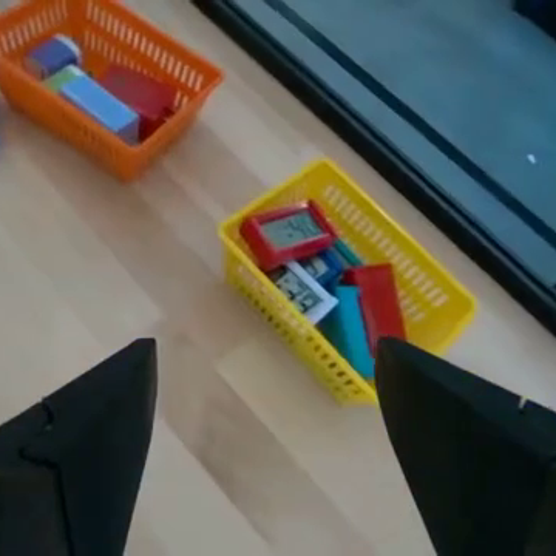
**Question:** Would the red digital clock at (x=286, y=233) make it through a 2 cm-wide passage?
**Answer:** No.

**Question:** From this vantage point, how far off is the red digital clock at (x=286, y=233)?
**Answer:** About 33.5 cm.

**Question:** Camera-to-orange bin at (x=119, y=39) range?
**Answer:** About 41.5 cm.

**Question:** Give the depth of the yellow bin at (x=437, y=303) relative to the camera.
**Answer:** About 35.4 cm.

